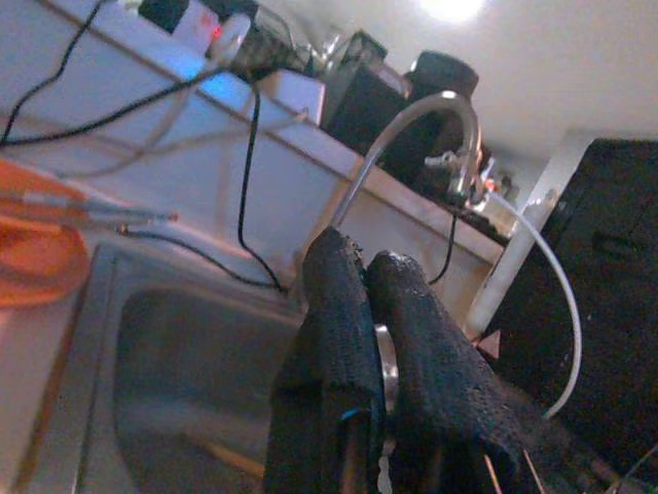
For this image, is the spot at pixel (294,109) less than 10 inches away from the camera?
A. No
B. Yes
A. No
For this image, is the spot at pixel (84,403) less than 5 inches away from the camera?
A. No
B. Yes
A. No
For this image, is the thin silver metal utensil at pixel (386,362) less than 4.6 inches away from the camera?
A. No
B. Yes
B. Yes
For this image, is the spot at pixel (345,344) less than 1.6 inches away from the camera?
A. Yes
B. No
B. No
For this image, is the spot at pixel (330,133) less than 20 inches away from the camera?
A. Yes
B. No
B. No
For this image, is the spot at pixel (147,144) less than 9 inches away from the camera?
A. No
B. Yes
A. No
